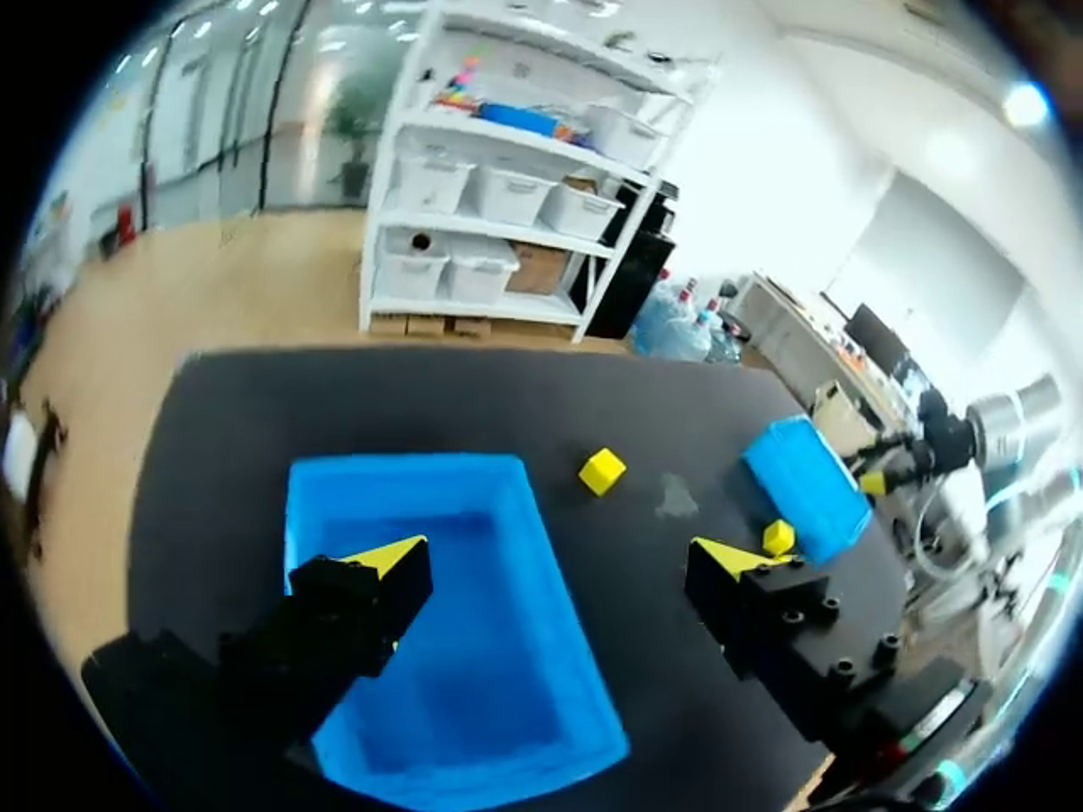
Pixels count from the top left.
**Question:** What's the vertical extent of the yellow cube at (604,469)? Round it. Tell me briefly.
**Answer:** It's 0.03 metres tall.

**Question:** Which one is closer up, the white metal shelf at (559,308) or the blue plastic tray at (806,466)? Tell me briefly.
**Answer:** The blue plastic tray is in front.

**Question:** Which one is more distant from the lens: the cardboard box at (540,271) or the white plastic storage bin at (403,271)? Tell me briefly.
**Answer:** Looks like the cardboard box.

